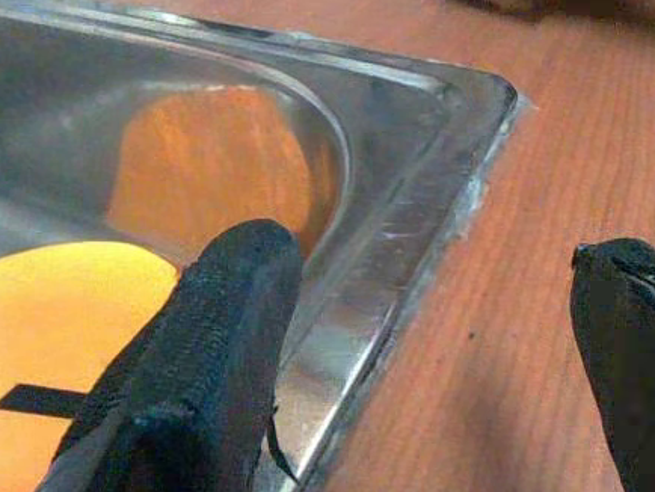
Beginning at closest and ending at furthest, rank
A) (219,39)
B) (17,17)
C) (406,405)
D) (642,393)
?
(642,393), (406,405), (219,39), (17,17)

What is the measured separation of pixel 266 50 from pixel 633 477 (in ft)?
0.817

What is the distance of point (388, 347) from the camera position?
15.8cm

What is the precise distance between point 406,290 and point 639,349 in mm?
93

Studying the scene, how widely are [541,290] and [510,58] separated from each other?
0.150 m

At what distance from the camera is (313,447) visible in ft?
0.446

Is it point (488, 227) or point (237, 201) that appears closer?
point (488, 227)

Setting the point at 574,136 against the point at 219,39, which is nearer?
the point at 574,136

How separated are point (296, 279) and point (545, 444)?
0.075m

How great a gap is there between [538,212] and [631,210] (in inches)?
1.27

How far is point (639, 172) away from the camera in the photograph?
0.692 feet

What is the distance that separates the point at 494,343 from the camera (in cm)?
16.0

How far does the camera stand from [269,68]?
27.6cm

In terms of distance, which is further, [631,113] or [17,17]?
[17,17]

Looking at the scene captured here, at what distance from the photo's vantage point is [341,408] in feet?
0.470

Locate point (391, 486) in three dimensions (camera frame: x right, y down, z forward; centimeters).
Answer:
(1.4, 5.2, 13.4)

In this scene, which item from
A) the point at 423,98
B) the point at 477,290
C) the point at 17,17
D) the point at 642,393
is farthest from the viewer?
the point at 17,17

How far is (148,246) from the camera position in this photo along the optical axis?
402 mm

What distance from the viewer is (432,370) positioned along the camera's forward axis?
6.10 inches

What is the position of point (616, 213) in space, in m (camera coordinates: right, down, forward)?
(0.097, -0.011, 0.196)

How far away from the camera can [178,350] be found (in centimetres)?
6.9

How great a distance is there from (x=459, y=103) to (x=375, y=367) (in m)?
0.131

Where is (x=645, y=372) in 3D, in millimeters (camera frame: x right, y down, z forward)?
(41, 16, 76)
